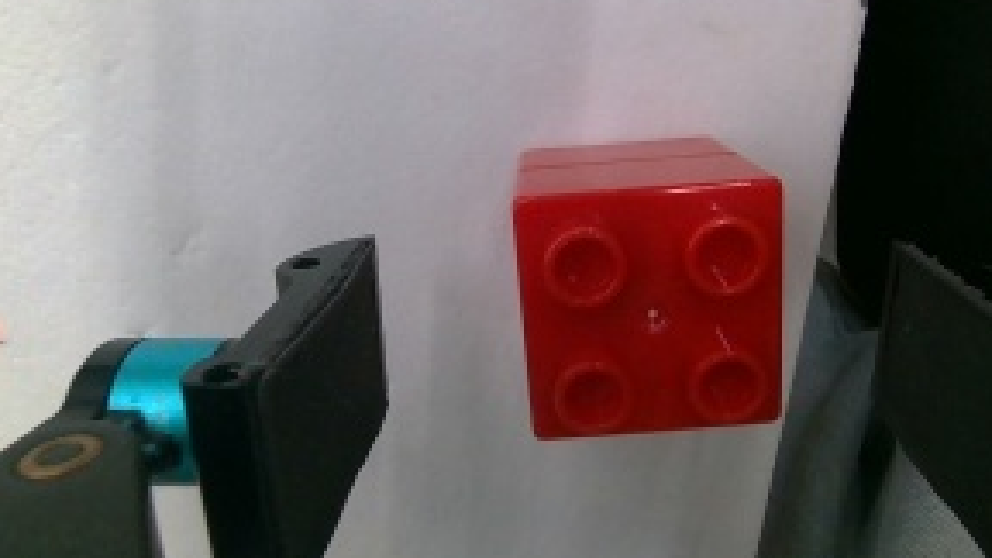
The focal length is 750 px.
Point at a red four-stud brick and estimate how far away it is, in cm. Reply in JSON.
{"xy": [649, 291], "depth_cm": 8.7}
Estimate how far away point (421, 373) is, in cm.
13.3
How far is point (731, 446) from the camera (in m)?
0.137
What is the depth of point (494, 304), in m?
0.129
